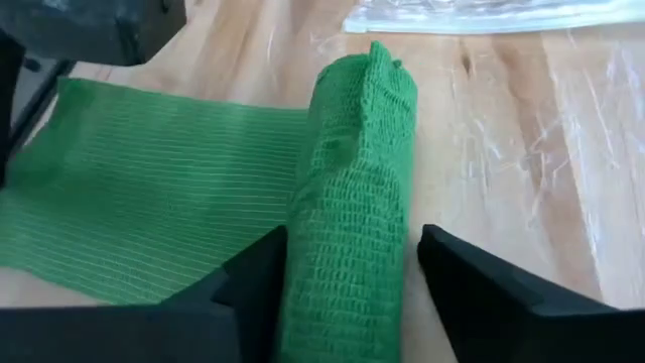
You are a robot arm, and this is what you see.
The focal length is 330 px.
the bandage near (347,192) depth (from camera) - 9.2 cm
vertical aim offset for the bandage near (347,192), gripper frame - up 2.1 cm
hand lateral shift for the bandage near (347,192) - left 0.5 cm
